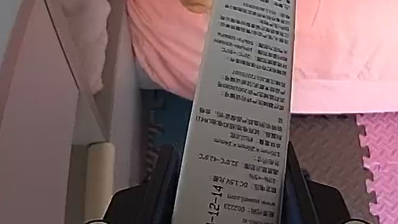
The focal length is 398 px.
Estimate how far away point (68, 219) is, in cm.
46.0
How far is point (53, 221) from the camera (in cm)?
28.8
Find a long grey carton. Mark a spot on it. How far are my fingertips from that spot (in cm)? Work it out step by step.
Where the fingertips would meet: at (227, 172), depth ≈ 13.1 cm
Long grey carton: at (233, 147), depth ≈ 10.1 cm
Ahead = object depth − fingertip depth = 10.1 − 13.1 = -3.0 cm
Right of the fingertips ≈ 0.2 cm
Down from the fingertips ≈ -1.5 cm
Total distance = √(ahead² + right² + down²) = √((-3.0)² + 0.2² + (-1.5)²) = 3.4 cm
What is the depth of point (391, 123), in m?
1.06
